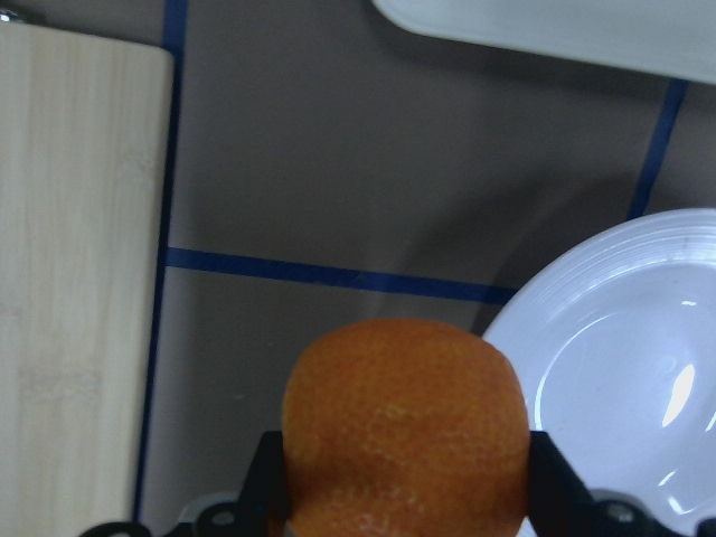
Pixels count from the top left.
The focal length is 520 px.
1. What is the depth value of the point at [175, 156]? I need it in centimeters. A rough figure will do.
24
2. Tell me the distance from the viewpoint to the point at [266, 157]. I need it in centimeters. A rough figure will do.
24
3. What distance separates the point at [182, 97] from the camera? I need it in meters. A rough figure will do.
0.23
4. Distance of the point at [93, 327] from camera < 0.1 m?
No.
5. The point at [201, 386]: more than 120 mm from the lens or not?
Yes.
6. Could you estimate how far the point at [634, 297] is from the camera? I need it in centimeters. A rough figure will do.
27
